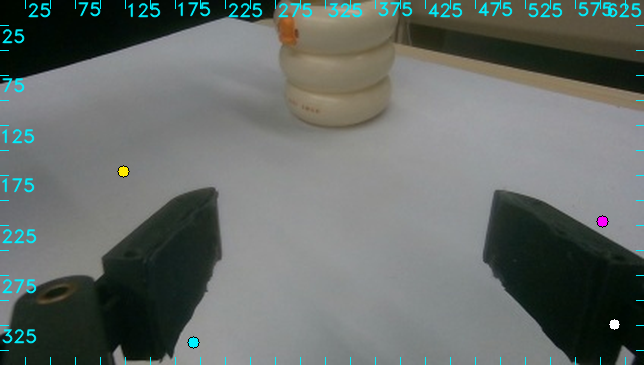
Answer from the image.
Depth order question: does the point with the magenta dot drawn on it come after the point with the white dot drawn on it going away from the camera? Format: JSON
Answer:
{"value": true}
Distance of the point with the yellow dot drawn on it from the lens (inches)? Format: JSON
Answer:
{"value_in": 10.5}
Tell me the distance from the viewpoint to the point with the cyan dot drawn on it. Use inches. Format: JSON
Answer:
{"value_in": 6.3}
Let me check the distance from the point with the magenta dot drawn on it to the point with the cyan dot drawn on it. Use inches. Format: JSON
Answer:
{"value_in": 9.9}
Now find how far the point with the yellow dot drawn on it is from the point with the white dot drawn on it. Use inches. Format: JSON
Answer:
{"value_in": 11.8}
